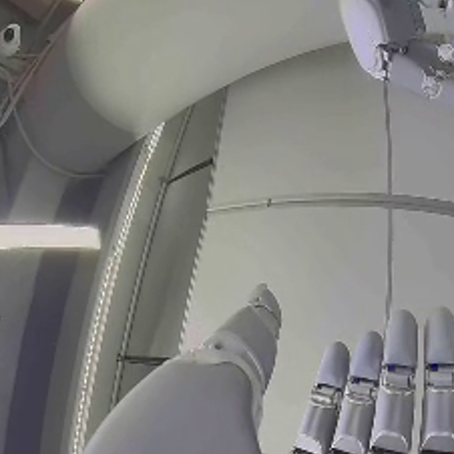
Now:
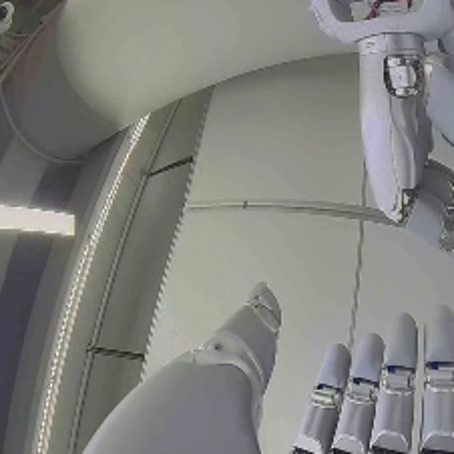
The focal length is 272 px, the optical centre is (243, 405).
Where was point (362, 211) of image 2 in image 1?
[390, 200]
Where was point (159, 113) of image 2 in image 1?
[174, 120]
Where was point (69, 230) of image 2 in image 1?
[93, 243]
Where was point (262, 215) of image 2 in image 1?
[287, 213]
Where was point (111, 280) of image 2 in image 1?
[138, 289]
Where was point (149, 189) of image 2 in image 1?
[170, 196]
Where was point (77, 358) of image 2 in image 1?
[107, 368]
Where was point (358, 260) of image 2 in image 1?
[388, 250]
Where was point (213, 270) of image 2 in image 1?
[241, 271]
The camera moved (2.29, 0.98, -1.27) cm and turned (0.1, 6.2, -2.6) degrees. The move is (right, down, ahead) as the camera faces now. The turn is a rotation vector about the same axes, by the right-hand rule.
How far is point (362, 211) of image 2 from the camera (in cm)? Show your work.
In image 1: (390, 200)
Lens distortion: too large to triangulate
Estimated depth: about 91.7 cm
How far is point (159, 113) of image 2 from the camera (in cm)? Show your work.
In image 1: (174, 120)
Lens distortion: too large to triangulate
Estimated depth: about 174.3 cm
